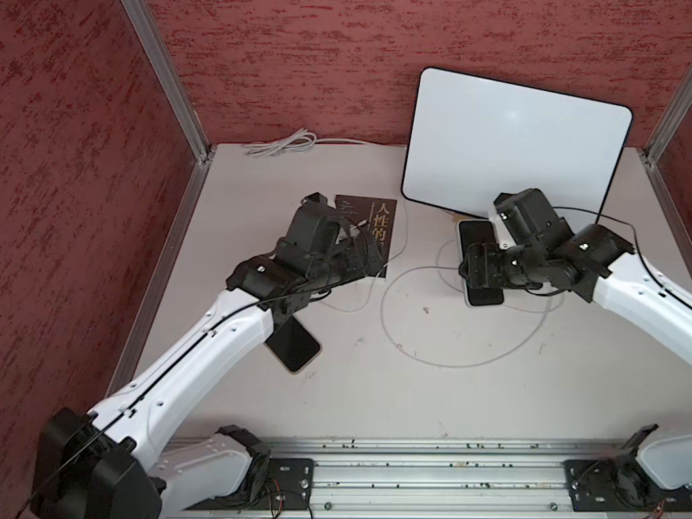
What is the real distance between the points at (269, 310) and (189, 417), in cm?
12.4
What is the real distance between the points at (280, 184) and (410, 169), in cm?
34.7
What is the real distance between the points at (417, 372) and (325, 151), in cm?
61.0
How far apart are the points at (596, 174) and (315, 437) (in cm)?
69.9
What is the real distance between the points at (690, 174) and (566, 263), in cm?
76.6
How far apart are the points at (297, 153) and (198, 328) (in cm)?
76.9
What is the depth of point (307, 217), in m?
0.596
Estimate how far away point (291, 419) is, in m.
0.822
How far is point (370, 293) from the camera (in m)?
0.968
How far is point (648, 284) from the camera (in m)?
0.509
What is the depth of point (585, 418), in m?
0.896
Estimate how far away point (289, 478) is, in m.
0.747
